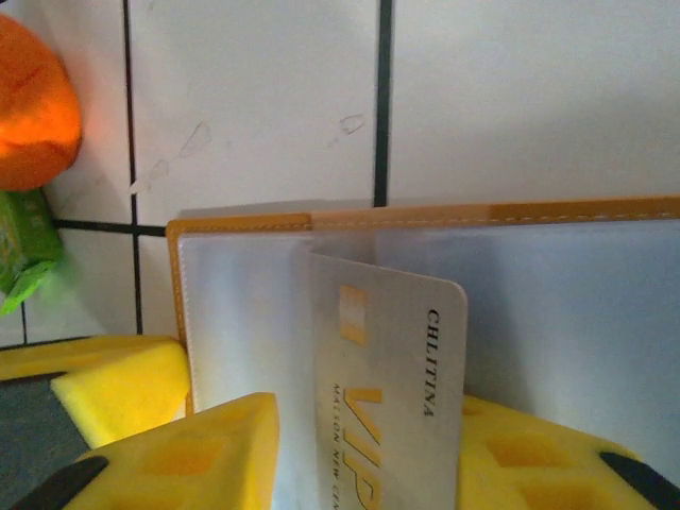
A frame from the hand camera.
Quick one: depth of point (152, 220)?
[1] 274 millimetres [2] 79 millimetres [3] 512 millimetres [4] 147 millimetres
4
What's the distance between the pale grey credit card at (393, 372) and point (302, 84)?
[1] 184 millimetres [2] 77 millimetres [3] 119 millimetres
2
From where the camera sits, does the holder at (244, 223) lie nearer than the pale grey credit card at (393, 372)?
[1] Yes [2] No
2
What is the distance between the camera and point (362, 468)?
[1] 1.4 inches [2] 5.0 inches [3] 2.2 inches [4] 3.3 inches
4
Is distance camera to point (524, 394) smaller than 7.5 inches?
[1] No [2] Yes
2
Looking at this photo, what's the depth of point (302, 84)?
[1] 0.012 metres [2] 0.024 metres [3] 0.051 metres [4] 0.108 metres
4
